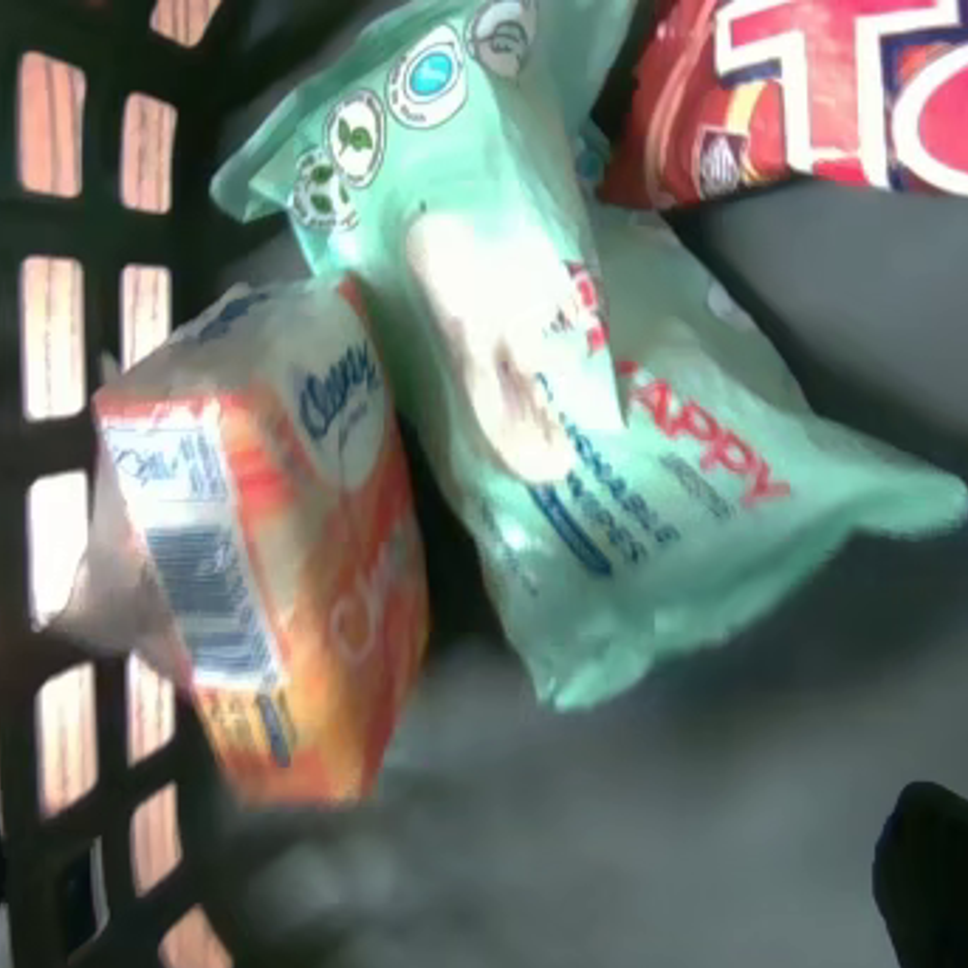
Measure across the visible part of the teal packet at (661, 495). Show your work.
Real size ≈ 6.0 cm
Opposite edges: (523, 654), (779, 361)
Size in the image = √((779 − 523)² + (654 − 361)²) = 389 px
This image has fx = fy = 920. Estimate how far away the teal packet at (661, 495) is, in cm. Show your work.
Distance = focal length × real size / size in the image = 920 × 6.0 / 389 = 14.2 cm
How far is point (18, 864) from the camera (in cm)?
14.8
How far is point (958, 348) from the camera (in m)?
0.153
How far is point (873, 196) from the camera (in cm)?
15.3
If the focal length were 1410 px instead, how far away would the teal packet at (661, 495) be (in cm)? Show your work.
Distance = focal length × real size / size in the image = 1410 × 6.0 / 389 = 21.7 cm
